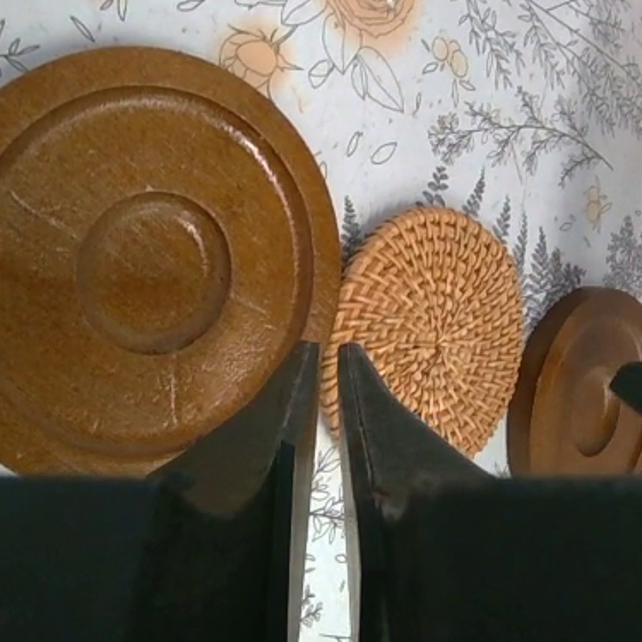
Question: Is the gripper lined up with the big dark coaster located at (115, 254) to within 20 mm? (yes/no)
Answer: no

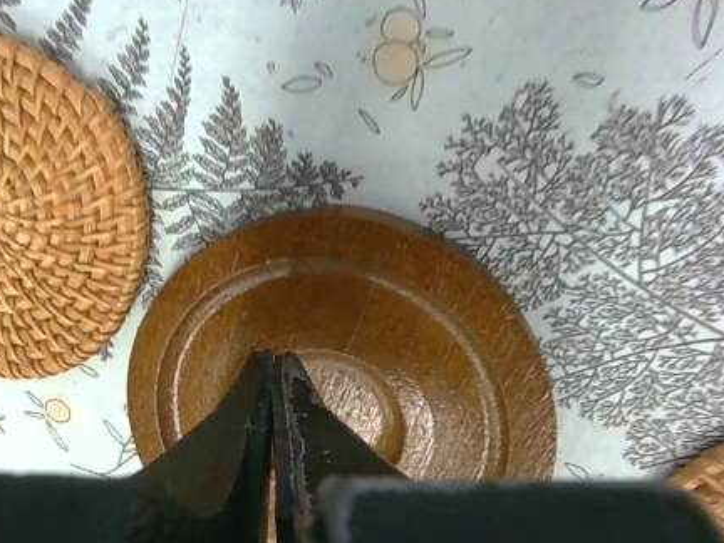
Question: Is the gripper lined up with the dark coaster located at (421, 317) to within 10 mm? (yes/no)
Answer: no

